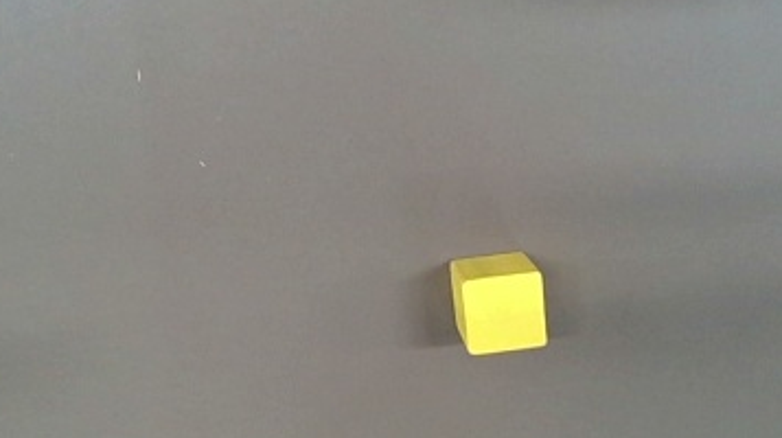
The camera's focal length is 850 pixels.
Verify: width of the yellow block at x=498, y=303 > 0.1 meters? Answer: no
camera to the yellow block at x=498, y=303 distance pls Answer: 0.517 meters
